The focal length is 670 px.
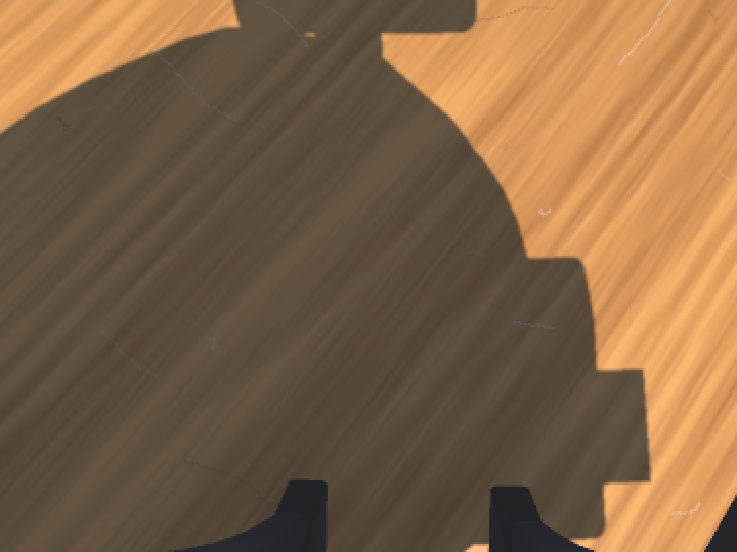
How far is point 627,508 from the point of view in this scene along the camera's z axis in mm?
148

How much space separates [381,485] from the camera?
0.147m

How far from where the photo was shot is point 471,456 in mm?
149

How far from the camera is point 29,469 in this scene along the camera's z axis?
145 mm

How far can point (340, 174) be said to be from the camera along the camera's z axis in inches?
6.20

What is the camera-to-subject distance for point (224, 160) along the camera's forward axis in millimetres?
157

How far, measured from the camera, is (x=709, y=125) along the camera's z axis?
0.164m
